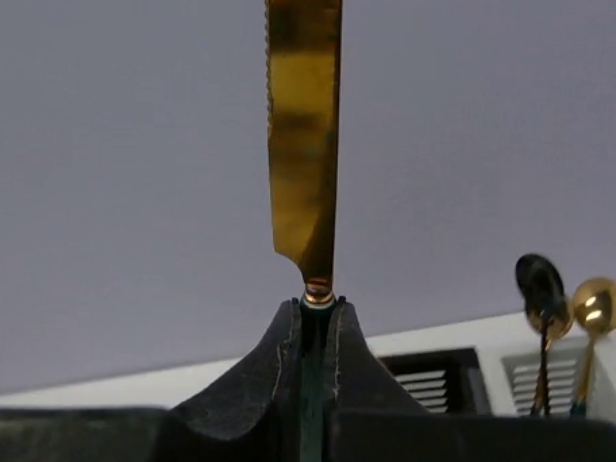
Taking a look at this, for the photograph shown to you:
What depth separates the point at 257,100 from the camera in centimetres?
46.5

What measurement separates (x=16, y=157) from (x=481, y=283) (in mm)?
483

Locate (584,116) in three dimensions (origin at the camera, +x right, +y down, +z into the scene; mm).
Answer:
(254, -105, 477)

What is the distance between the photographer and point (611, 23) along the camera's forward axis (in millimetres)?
430

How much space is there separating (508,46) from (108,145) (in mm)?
357

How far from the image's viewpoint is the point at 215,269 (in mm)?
570

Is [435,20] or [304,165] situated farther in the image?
[435,20]

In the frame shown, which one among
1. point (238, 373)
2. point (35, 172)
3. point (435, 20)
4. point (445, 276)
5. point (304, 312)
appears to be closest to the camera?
point (238, 373)

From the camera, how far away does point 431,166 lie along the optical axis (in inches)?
19.88

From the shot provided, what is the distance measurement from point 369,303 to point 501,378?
0.725ft

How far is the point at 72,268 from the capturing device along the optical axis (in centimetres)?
56.5

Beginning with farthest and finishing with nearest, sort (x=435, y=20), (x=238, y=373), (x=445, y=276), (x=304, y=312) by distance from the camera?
(x=445, y=276) → (x=435, y=20) → (x=304, y=312) → (x=238, y=373)

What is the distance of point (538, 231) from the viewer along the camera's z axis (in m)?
0.55

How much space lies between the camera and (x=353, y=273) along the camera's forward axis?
57.7 centimetres

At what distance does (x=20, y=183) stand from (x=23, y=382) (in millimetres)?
293

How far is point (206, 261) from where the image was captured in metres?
0.56

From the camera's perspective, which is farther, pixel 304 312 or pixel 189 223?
pixel 189 223

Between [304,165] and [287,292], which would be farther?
[287,292]

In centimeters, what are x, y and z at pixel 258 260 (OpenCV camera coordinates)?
(-5.1, 3.1, 56.4)

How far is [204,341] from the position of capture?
631 millimetres

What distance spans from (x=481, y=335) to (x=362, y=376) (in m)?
0.55

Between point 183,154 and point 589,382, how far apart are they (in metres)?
0.40

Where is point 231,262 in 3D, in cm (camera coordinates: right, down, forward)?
(-8.0, 3.4, 56.6)
